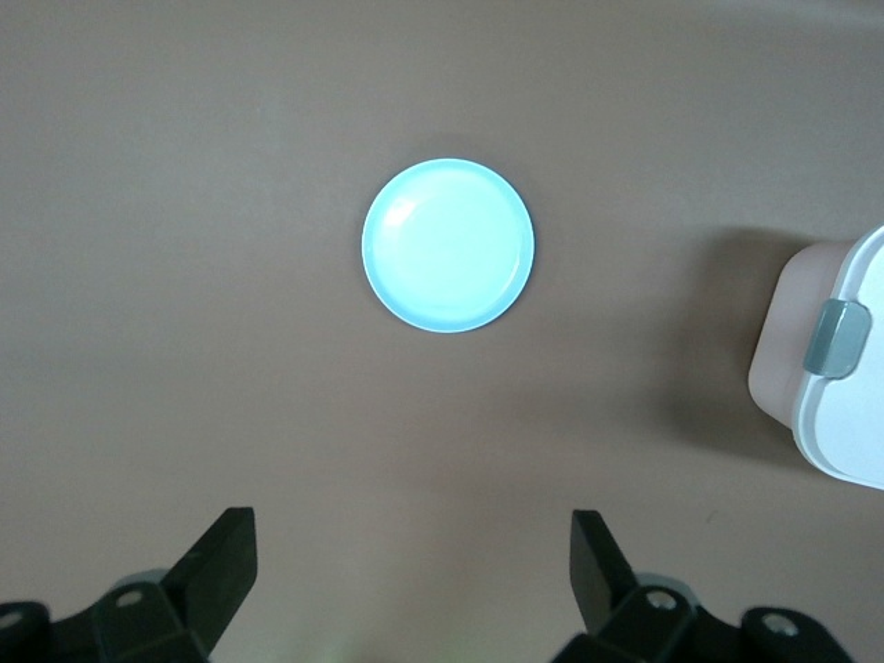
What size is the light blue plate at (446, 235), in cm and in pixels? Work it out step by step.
True size ≈ 18.4 cm
Edges: (448, 159), (448, 332)
Size in pixels = 332 - 159 = 173 px
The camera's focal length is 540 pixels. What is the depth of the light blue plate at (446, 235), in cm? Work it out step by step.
Distance from the camera = focal length · true size / size in pixels = 540 · 18.4 / 173 = 57.4 cm
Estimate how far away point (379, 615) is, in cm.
67.1
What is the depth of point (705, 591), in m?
0.65
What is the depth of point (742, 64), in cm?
55.3
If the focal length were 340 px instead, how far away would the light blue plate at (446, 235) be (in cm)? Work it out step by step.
Distance from the camera = focal length · true size / size in pixels = 340 · 18.4 / 173 = 36.2 cm
